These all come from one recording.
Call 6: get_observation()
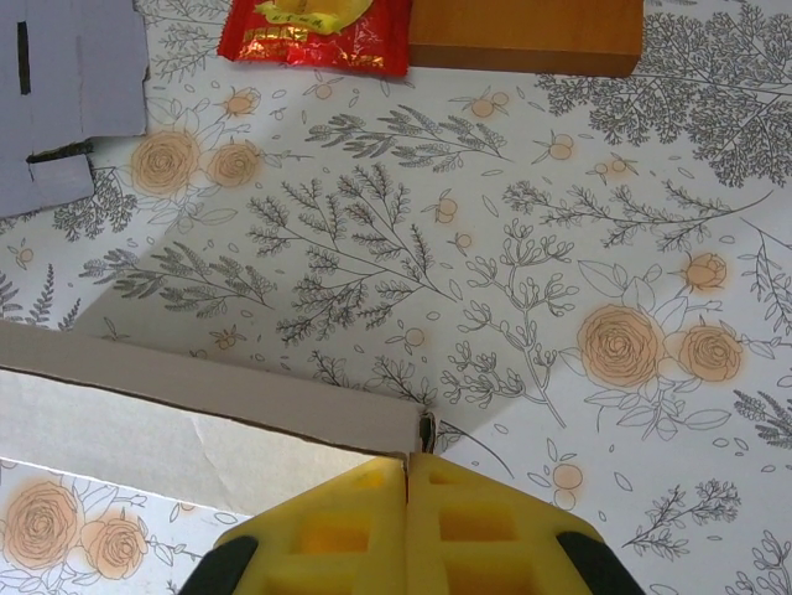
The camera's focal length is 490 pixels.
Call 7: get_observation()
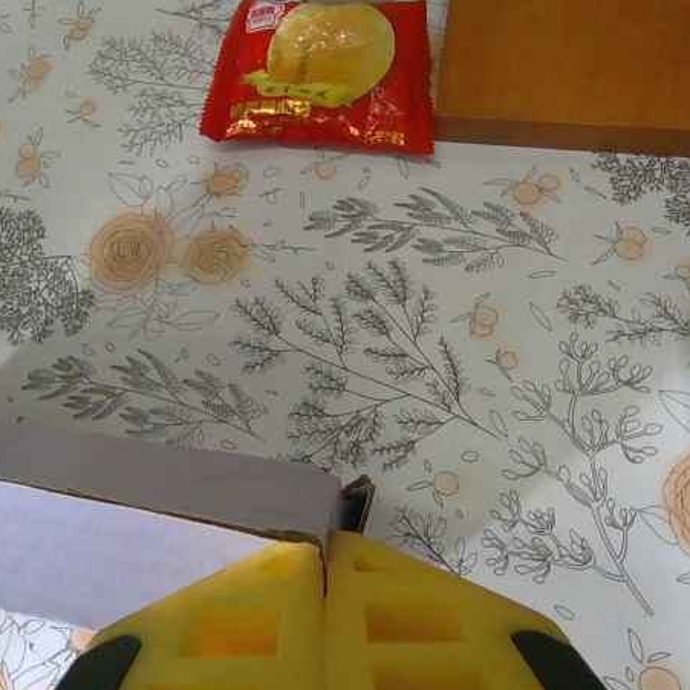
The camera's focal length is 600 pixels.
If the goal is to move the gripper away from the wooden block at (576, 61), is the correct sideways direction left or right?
Left

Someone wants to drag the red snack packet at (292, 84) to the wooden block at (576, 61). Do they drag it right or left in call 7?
Right

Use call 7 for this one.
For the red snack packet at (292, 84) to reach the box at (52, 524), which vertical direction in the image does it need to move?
Down

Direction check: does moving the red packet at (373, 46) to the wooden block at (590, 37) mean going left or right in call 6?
Right

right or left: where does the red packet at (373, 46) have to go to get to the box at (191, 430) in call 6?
Left

